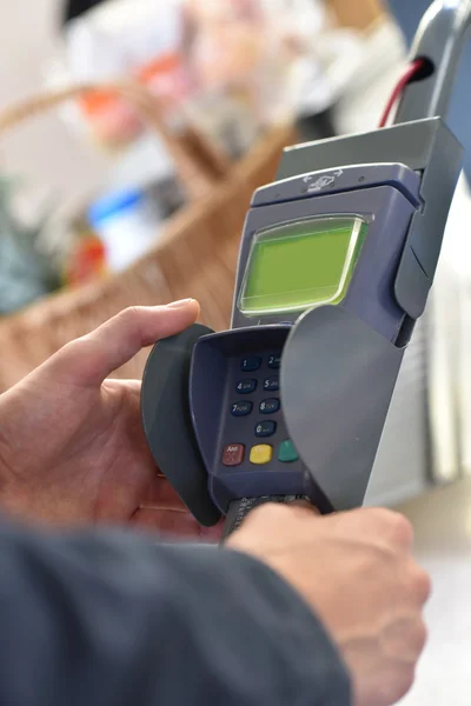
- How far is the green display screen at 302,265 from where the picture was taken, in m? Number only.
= 0.574
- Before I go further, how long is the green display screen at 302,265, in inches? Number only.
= 2.7
